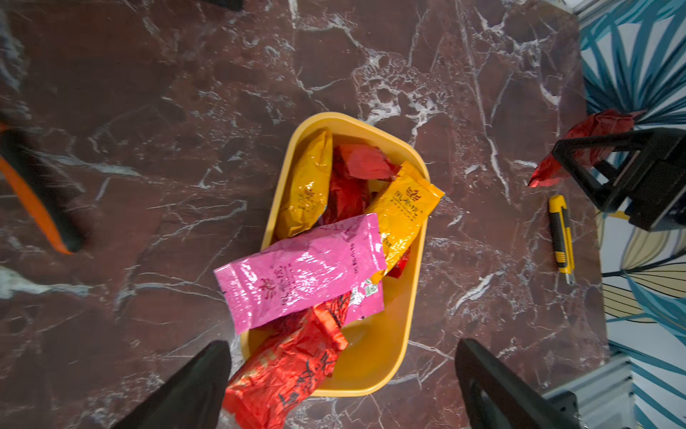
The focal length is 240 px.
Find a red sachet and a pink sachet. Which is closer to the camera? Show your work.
Red sachet: at (606, 122), depth ≈ 23.7 cm
Pink sachet: at (311, 267), depth ≈ 18.9 cm
Comparison: 18.9 < 23.7
Answer: pink sachet
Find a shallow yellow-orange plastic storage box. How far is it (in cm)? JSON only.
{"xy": [370, 361], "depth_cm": 26.2}
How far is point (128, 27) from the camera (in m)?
0.234
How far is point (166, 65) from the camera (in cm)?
24.4
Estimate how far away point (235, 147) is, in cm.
26.3
